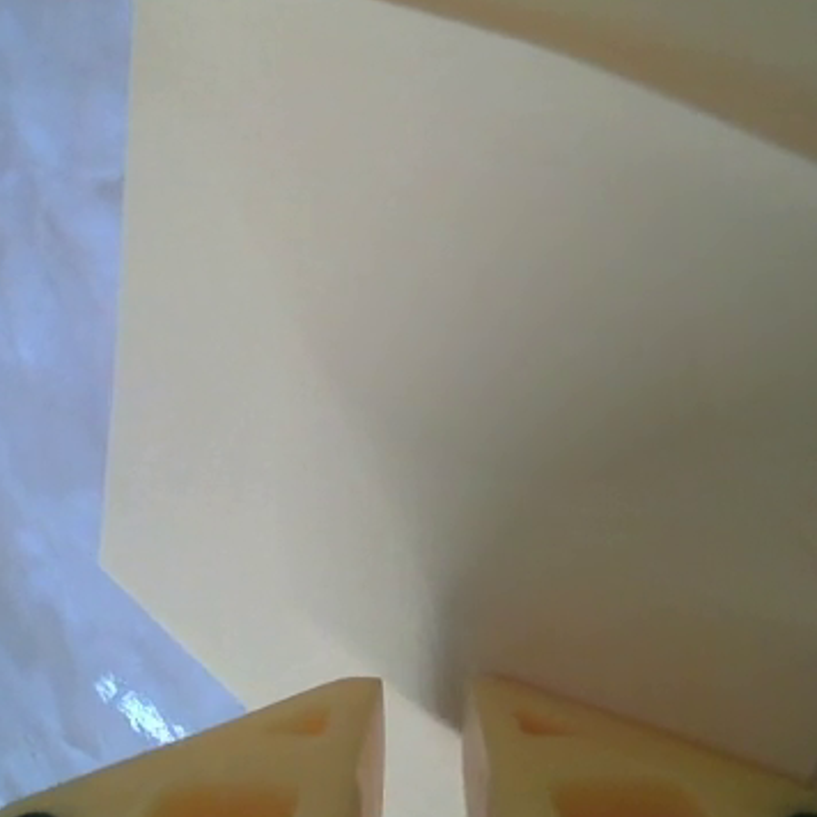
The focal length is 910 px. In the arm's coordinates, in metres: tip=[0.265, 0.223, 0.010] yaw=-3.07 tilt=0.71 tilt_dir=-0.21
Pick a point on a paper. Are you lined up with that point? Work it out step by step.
Paper: pixel (561, 395)
Spot straight below the gripper: (431, 718)
Gap right in the image ≈ 0.015 m
Gap up in the image ≈ 0.038 m
Image right, in the arm's axes = (cos(yaw), sin(yaw)) = (cos(-3.07), sin(-3.07)) = (-0.997, -0.072)
Image up, in the arm's axes = (-sin(yaw), cos(yaw)) = (0.072, -0.997)
Move = gap right × image right + gap up × image up = 0.015 × (-0.997, -0.072) + 0.038 × (0.072, -0.997) = (-0.012, -0.039) m
New position = tip + move = (0.265, 0.223) + (-0.012, -0.039) = (0.253, 0.184) m
Length of the move = √((-0.012)² + (-0.039)²) = 0.041 m
Lined up (within 0.02 m)? 0.041 ≥ 0.02, so no
